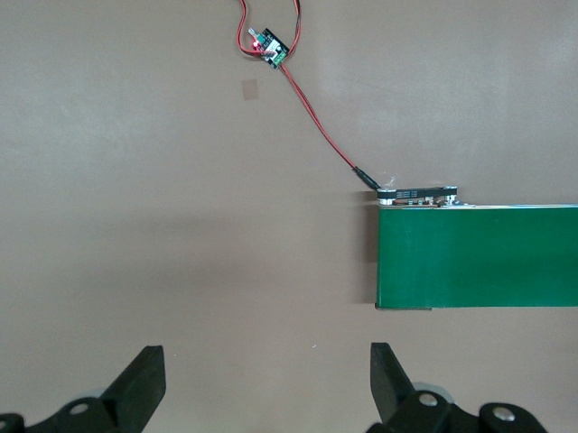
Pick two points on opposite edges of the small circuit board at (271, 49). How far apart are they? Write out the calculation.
True span: about 6.7 cm
Edges: (251, 29), (282, 61)
Span in pixels = sqrt((282 - 251)^2 + (61 - 29)^2) = 45 px
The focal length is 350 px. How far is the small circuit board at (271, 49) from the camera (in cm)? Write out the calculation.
Distance = focal length * true span / span in pixels = 350 * 6.7 / 45 = 52.1 cm
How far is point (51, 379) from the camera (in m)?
0.637
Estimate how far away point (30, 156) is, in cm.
56.2
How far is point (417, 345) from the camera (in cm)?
60.0
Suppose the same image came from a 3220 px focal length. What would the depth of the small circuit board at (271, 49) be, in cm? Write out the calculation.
Distance = focal length * true span / span in pixels = 3220 * 6.7 / 45 = 479.4 cm
